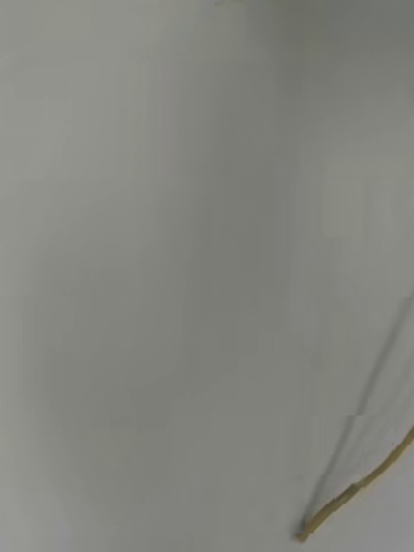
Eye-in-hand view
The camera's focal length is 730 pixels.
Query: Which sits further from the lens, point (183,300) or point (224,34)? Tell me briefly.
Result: Point (183,300), by depth.
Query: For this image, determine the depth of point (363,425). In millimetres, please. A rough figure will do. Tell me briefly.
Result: Roughly 304 millimetres.
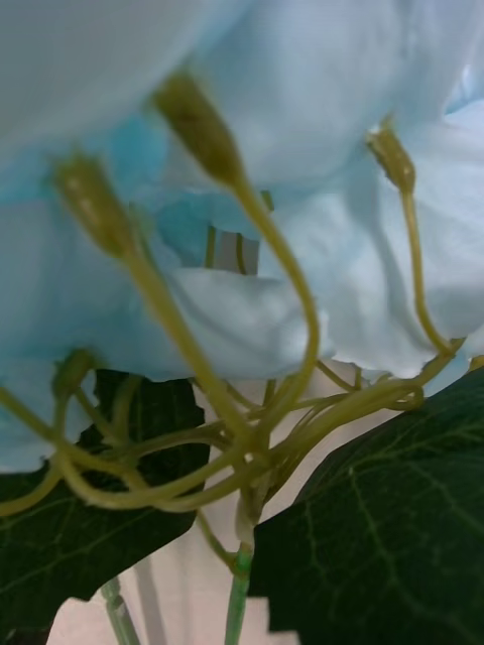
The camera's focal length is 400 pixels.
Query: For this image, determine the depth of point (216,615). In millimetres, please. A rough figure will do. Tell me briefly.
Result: Roughly 129 millimetres.
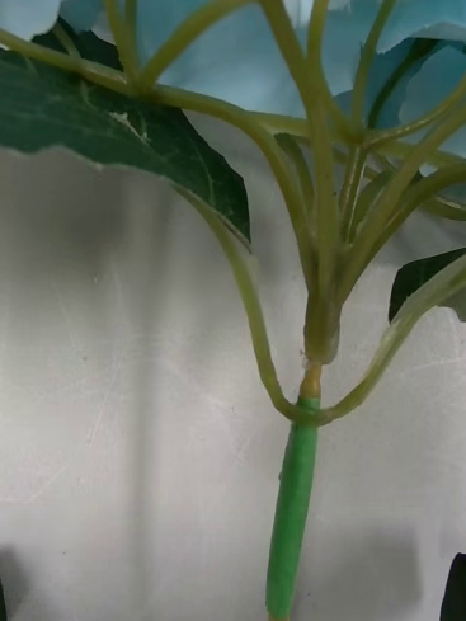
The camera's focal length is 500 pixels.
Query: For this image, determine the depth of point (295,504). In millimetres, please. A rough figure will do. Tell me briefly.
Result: Roughly 104 millimetres.
